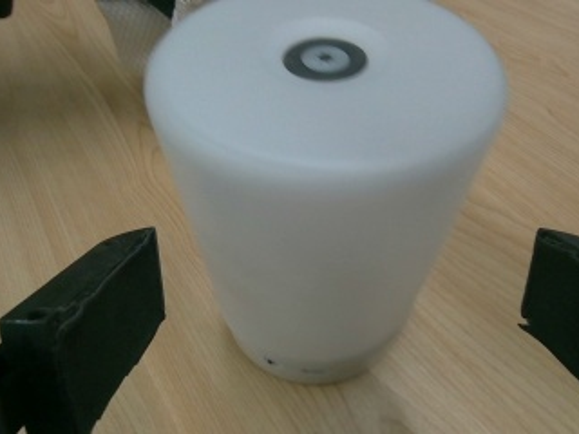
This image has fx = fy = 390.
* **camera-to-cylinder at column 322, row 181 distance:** 7.7 cm
